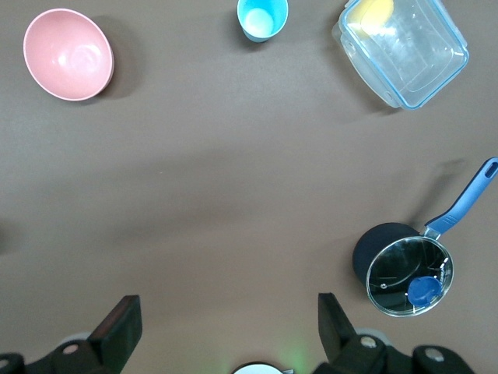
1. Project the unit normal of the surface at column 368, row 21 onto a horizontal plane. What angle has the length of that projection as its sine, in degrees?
13
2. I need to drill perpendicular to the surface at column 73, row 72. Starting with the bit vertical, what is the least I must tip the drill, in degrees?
15
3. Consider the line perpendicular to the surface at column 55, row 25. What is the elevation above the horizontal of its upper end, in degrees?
40
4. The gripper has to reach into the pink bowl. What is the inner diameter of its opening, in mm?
125
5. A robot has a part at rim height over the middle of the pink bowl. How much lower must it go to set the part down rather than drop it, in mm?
37
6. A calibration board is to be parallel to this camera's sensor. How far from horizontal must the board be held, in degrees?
15
